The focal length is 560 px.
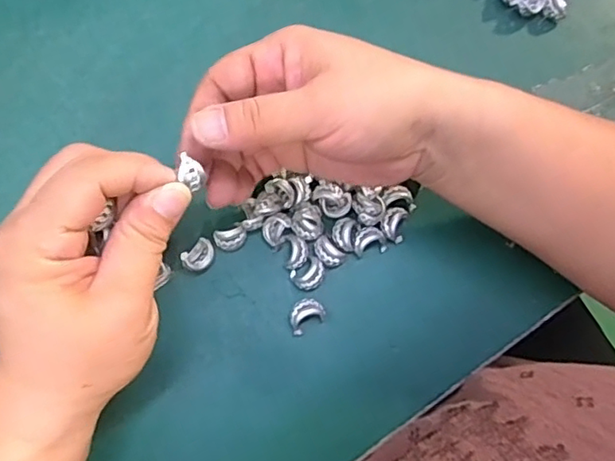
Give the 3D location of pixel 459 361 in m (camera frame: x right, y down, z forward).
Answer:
(0.077, 0.066, 0.307)

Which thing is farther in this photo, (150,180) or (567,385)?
(567,385)

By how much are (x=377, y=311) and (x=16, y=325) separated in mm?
177

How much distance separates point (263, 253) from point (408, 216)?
8.3 cm

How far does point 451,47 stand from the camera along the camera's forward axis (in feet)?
1.14

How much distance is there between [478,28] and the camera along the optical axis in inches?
13.80

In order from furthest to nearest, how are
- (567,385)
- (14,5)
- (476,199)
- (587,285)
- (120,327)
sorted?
(14,5), (587,285), (476,199), (567,385), (120,327)

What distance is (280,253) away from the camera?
1.001ft

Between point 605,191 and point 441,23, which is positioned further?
point 441,23

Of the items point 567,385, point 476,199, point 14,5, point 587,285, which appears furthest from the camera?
point 14,5

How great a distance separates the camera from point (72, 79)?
318 millimetres

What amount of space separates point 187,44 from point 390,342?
20.9 centimetres

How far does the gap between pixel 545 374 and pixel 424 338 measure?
0.07 metres

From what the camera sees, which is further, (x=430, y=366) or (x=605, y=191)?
(x=430, y=366)

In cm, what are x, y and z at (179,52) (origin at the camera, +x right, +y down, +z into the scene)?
(-7.9, -11.0, 32.9)

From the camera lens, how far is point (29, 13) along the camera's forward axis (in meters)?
0.33

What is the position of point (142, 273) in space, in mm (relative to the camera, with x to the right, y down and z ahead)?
(-64, 16, 215)

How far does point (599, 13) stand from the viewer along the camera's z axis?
359 mm

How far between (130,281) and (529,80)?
0.27 metres

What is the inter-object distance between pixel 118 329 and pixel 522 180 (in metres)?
0.18

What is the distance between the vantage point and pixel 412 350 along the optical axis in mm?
305

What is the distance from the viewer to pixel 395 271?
31.1 centimetres

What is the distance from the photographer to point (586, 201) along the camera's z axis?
0.832 ft
